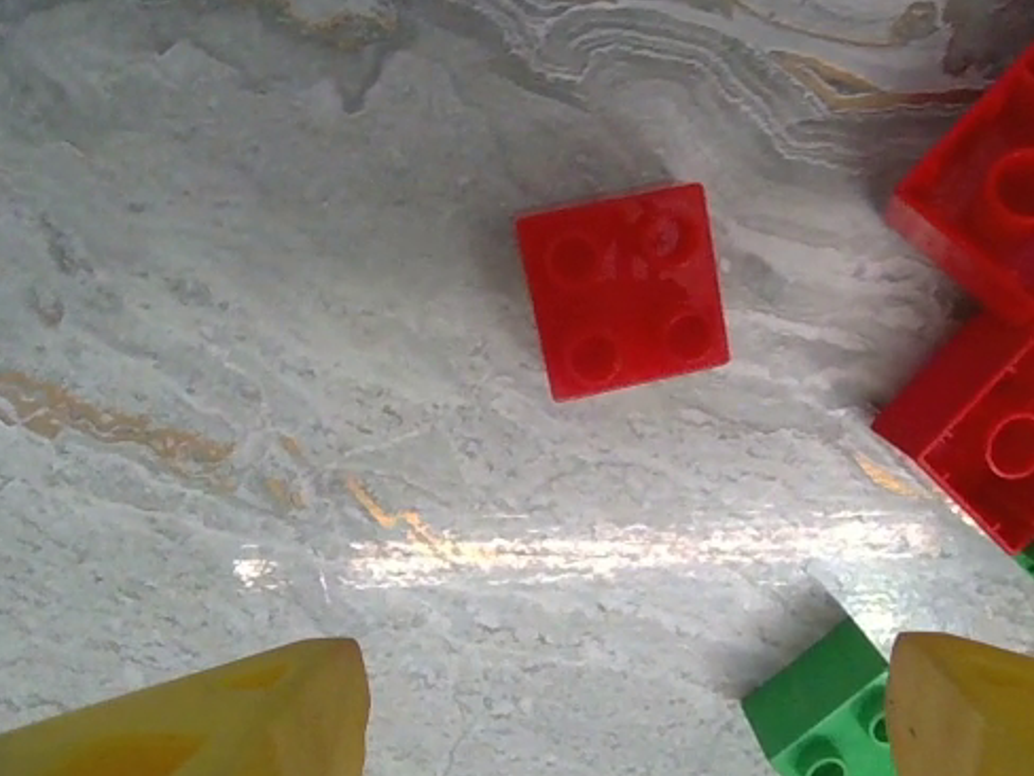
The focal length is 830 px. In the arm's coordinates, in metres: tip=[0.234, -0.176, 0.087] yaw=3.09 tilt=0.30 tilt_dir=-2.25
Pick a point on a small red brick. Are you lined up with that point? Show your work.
Small red brick: pixel (621, 289)
Spot straight below the gripper: (558, 472)
Error right in the picture: about 0.009 m
Error up in the picture: about 0.039 m
Picture right, in the arm's axes = (cos(yaw), sin(yaw)) = (cos(3.09), sin(3.09)) = (-0.999, 0.052)
Picture up, in the arm's axes = (-sin(yaw), cos(yaw)) = (-0.052, -0.999)
Move = error right * picture right + error up * picture up = 0.009 * (-0.999, 0.052) + 0.039 * (-0.052, -0.999) = (-0.011, -0.038) m
Target = tip + move = (0.234, -0.176) + (-0.011, -0.038) = (0.223, -0.214) m
Distance to move = sqrt((-0.011)^2 + (-0.038)^2) = 0.040 m
Lined up (within 0.02 m)? 0.040 >= 0.02, so no
